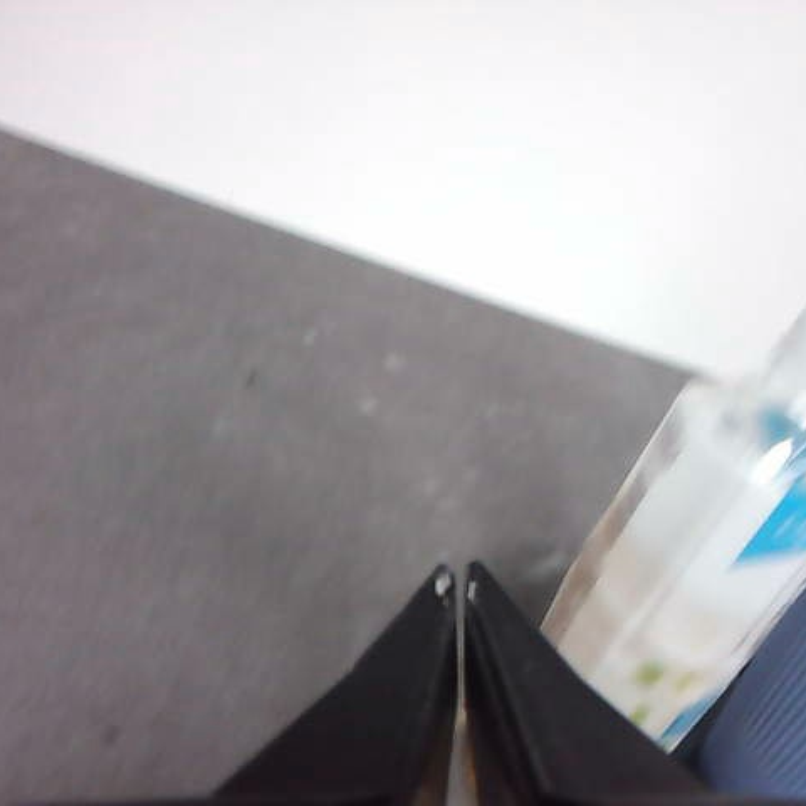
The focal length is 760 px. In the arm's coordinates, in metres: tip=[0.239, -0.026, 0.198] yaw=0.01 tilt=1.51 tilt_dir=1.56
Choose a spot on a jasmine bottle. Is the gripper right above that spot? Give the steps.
Jasmine bottle: pixel (719, 523)
Spot straight below the gripper: below the image
Gap right in the image ≈ 0.082 m
Gap up in the image ≈ 0.084 m
Image right, in the arm's axes = (cos(yaw), sin(yaw)) = (cos(0.01), sin(0.01)) = (1.000, 0.010)
Image up, in the arm's axes = (-sin(yaw), cos(yaw)) = (-0.010, 1.000)
Move = gap right * image right + gap up * image up = 0.082 * (1.000, 0.010) + 0.084 * (-0.010, 1.000) = (0.081, 0.085) m
Target = tip + move = (0.239, -0.026) + (0.081, 0.085) = (0.320, 0.059) m
Length of the move = sqrt(0.081^2 + 0.085^2) = 0.117 m
Lined up (within 0.02 m)? 0.117 >= 0.02, so no
